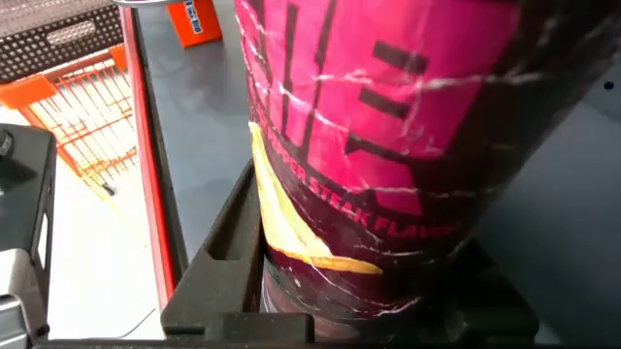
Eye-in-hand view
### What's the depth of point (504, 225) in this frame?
18.4 cm

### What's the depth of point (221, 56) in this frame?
30.1 cm

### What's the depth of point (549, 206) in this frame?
19.0 cm

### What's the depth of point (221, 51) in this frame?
30.7 cm

